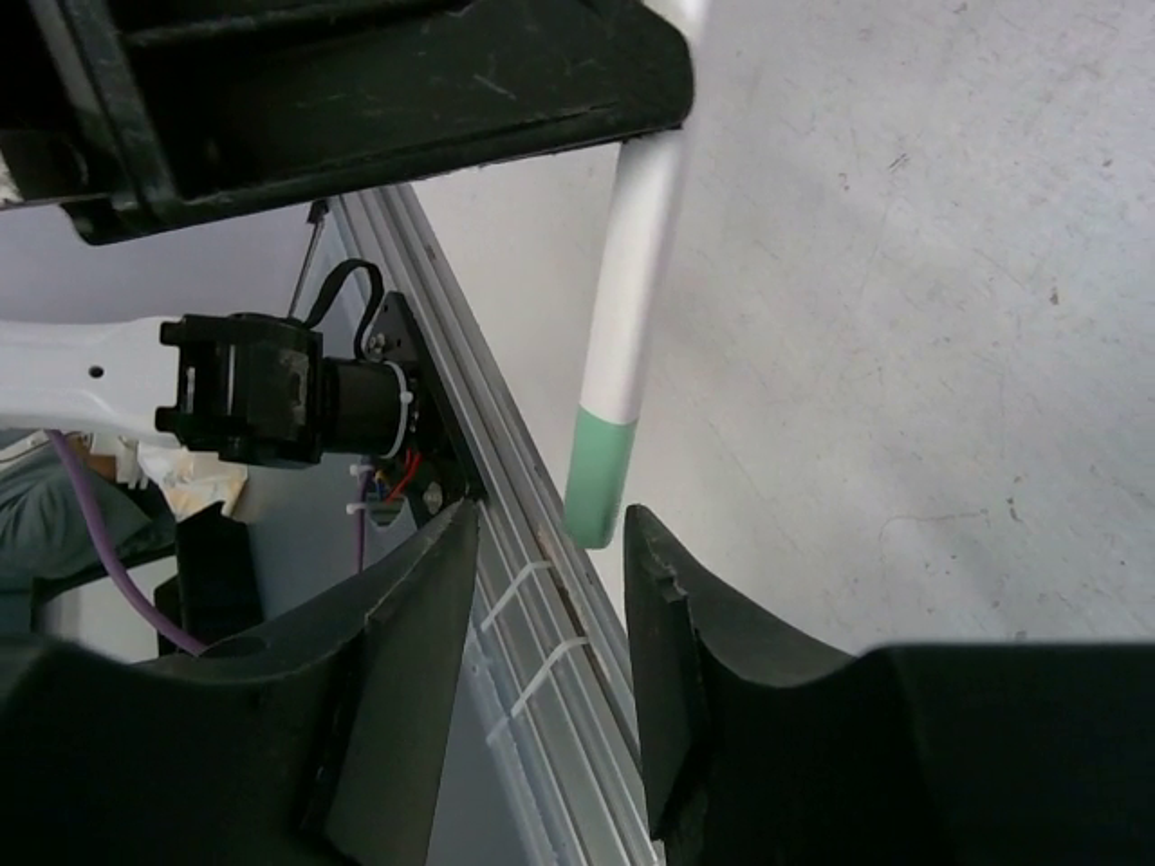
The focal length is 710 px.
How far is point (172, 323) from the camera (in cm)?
37.1
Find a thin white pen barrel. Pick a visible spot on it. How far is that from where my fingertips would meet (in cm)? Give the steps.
Where the fingertips would meet: at (548, 522), depth ≈ 14.9 cm
Thin white pen barrel: at (636, 271), depth ≈ 12.7 cm
Ahead = object depth − fingertip depth = 12.7 − 14.9 = -2.2 cm
Right of the fingertips ≈ 1.7 cm
Down from the fingertips ≈ -4.7 cm
Distance = √(ahead² + right² + down²) = √((-2.2)² + 1.7² + (-4.7)²) = 5.5 cm
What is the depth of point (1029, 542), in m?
0.186
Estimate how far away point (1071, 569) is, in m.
0.178
